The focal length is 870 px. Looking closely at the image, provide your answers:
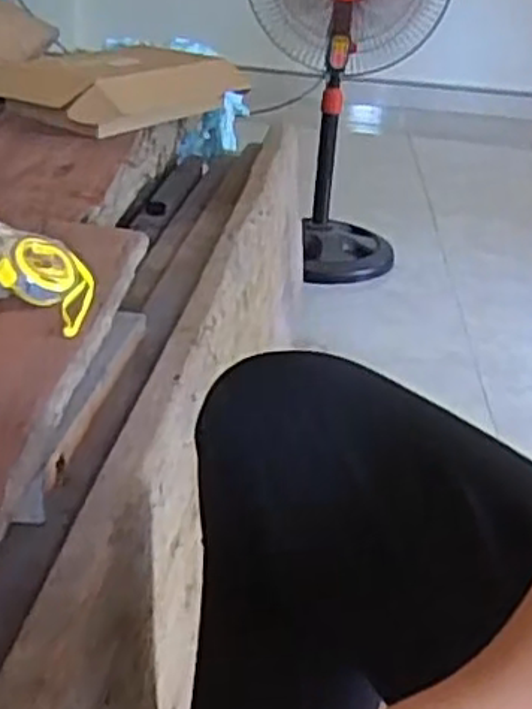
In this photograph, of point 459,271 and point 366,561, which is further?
point 459,271

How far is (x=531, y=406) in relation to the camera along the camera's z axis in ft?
4.898

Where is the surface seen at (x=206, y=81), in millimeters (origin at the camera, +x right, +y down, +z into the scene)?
(-93, -431, 1354)

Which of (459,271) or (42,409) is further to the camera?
(459,271)

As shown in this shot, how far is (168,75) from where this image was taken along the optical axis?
1270 millimetres

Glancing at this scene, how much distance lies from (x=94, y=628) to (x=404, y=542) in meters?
0.195

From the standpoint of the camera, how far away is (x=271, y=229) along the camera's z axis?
1217 millimetres

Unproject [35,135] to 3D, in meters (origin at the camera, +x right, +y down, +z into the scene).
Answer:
(-0.331, -0.315, 1.246)

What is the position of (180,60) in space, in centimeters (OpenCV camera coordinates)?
(-13.7, -46.9, 137.0)

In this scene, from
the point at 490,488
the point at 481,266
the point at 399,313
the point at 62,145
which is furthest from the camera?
the point at 481,266

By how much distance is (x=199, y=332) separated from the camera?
859 millimetres

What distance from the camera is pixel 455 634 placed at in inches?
21.12

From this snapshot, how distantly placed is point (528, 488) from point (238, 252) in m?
0.598

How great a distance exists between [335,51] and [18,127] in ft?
2.420

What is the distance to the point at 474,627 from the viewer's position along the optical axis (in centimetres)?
53.4

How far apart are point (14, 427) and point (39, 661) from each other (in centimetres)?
16.1

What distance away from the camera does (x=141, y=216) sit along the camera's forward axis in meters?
1.285

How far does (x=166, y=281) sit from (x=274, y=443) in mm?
554

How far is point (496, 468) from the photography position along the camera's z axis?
53.3 cm

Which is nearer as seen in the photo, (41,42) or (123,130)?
(123,130)

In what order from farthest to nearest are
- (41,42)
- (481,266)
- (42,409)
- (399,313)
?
1. (481,266)
2. (399,313)
3. (41,42)
4. (42,409)

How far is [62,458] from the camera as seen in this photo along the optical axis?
0.679 m

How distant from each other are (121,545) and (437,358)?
3.904ft
